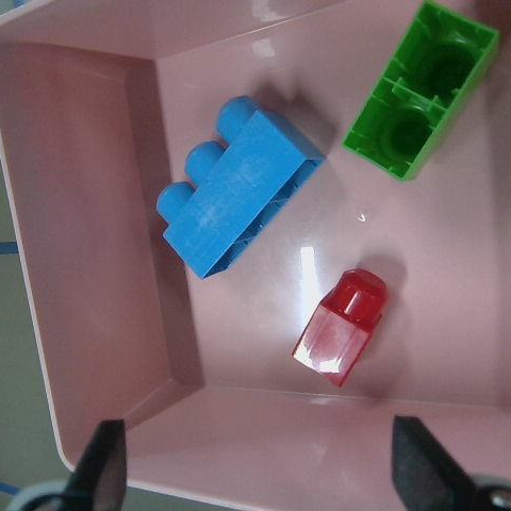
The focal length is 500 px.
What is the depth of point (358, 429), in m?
0.265
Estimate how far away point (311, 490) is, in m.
0.223
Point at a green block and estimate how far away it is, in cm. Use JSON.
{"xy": [444, 55], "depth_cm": 21.3}
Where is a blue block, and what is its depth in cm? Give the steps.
Pixel: (245, 180)
Endpoints: (173, 247), (285, 119)
Size in the image = sqrt((285 - 173)^2 + (247 - 119)^2) = 170 px
Real size ≈ 9.7 cm
Distance from the camera = focal length * real size / size in the image = 500 * 9.7 / 170 = 28.5 cm
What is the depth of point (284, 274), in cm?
30.5
